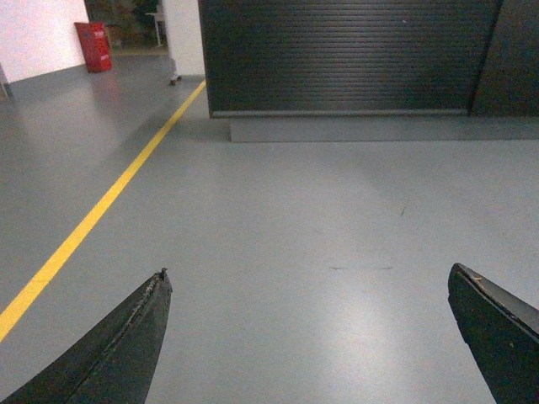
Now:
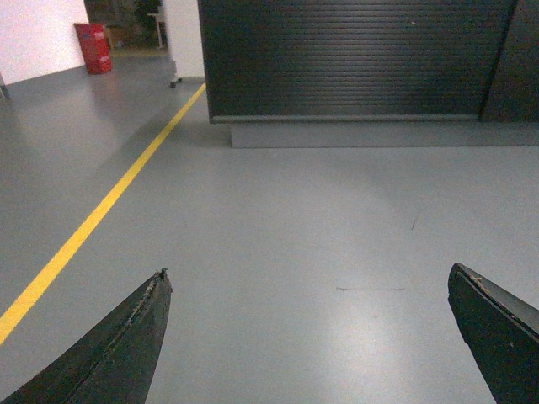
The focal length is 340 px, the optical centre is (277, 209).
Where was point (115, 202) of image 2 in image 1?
[119, 195]
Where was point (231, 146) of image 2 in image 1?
[230, 140]
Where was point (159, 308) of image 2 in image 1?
on the gripper
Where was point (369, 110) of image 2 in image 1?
[363, 106]
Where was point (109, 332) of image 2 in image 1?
on the gripper
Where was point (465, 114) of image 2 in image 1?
[456, 109]
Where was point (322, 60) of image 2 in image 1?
[318, 57]
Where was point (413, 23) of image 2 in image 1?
[405, 21]
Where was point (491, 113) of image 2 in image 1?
[479, 108]
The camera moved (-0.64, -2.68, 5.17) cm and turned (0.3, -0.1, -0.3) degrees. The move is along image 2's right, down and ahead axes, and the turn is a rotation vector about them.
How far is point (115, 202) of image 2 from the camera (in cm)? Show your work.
In image 1: (119, 195)
Lens distortion: small
Without the rotation = (119, 195) rotated by (-0.3, 0.1, 0.3) degrees = (120, 196)
Parallax in y = 196 - 202 = -6 px, too small to triangulate
Depth ≈ 128.5 cm
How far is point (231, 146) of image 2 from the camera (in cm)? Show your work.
In image 1: (230, 140)
Lens distortion: small
Without the rotation = (230, 140) rotated by (-0.3, 0.1, 0.3) degrees = (231, 142)
Parallax in y = 142 - 146 = -4 px, too small to triangulate
Depth ≈ 181.3 cm
